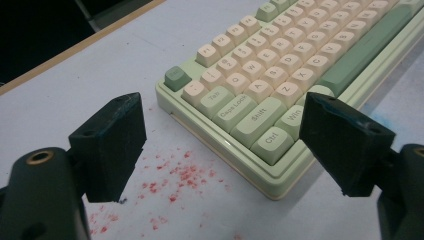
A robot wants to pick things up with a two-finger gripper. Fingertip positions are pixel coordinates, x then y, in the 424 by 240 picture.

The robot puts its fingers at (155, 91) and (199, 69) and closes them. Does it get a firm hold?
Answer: Yes

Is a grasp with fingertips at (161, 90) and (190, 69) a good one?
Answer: Yes

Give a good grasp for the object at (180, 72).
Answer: [[159, 93], [192, 67]]

